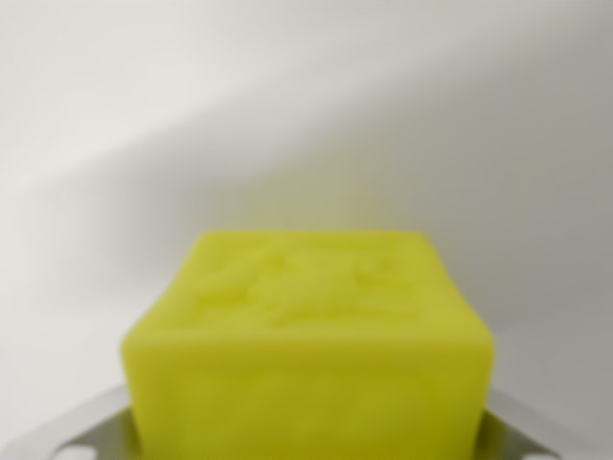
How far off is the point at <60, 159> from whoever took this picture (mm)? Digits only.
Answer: 134
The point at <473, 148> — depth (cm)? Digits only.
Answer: 13.3
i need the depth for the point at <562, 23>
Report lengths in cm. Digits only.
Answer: 12.3
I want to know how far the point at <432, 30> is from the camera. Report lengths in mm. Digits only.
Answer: 124
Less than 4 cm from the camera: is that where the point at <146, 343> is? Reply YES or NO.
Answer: NO
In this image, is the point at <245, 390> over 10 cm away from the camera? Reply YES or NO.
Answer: NO
